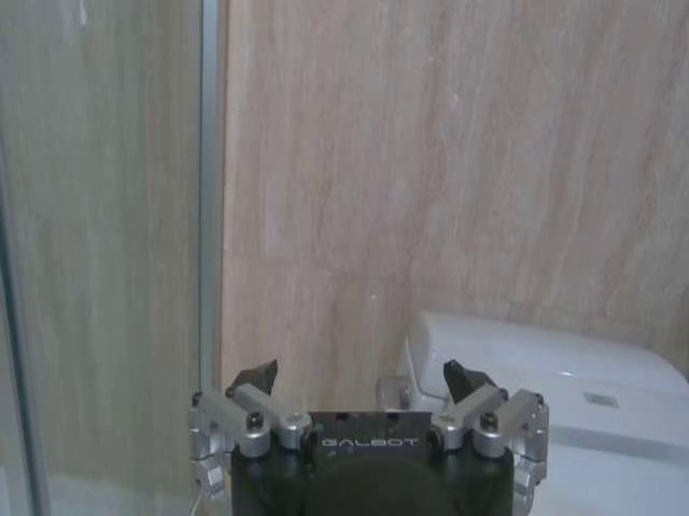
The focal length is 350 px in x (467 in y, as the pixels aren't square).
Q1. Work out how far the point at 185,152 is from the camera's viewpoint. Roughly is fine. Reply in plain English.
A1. Along the camera's viewing axis, the point at 185,152 is 63 cm out.

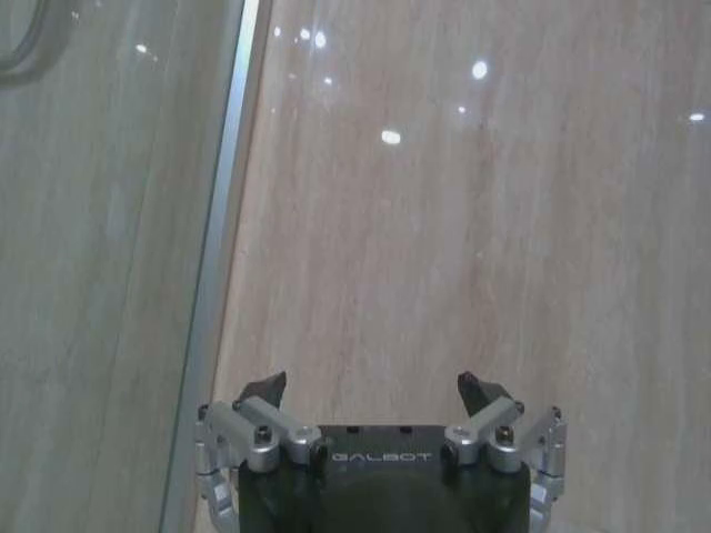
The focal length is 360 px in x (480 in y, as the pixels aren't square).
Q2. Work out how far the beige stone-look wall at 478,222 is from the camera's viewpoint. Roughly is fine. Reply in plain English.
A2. Along the camera's viewing axis, the beige stone-look wall at 478,222 is 53 cm out.

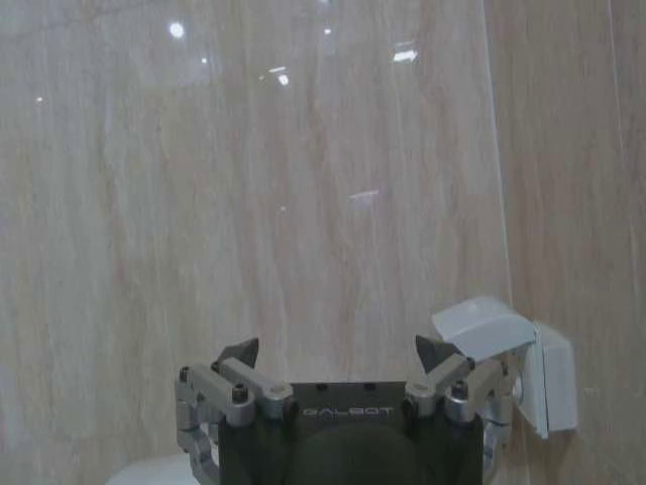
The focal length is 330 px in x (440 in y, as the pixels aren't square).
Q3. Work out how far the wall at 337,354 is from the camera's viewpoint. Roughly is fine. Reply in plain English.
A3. Along the camera's viewing axis, the wall at 337,354 is 47 cm out.

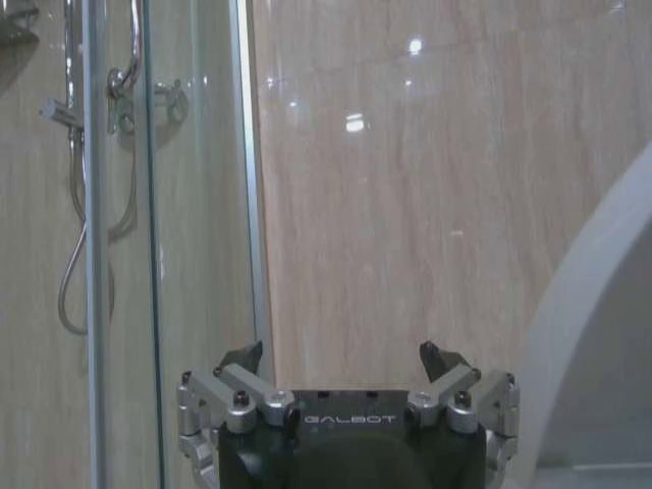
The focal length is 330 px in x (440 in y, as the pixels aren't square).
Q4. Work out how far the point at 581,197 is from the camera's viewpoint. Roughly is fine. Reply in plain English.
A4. Along the camera's viewing axis, the point at 581,197 is 74 cm out.

